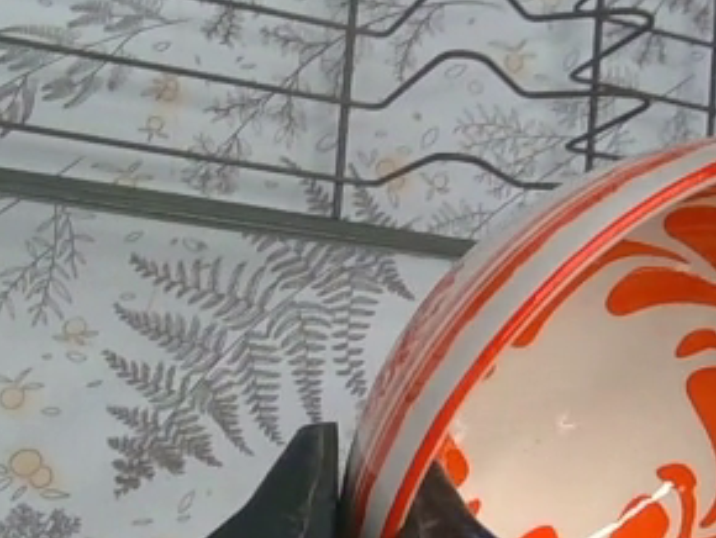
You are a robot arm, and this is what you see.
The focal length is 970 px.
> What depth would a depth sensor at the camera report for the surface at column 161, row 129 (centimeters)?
Roughly 37.8 centimetres.
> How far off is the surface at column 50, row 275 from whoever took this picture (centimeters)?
Around 35.9 centimetres.
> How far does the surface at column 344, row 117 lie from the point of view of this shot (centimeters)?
That's 40.1 centimetres.
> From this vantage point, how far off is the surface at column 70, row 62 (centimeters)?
I'd estimate 37.0 centimetres.
